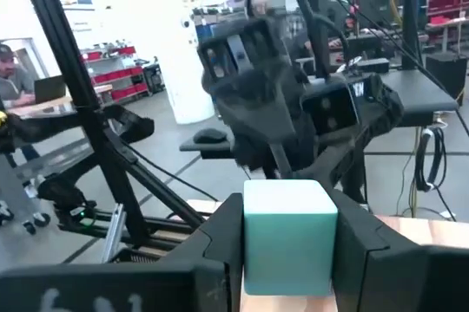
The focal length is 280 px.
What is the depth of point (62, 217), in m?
0.686
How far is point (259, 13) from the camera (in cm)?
19.6
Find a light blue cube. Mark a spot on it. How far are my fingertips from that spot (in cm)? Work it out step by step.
Where the fingertips would meet: at (275, 205), depth ≈ 10.9 cm
Light blue cube: at (287, 227), depth ≈ 8.2 cm
Forward = object depth - fingertip depth = 8.2 - 10.9 = -2.7 cm
Right of the fingertips ≈ 0.1 cm
Down from the fingertips ≈ 0.2 cm
Total distance = √(forward² + right² + down²) = √((-2.7)² + 0.1² + 0.2²) = 2.7 cm
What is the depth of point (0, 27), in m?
3.974
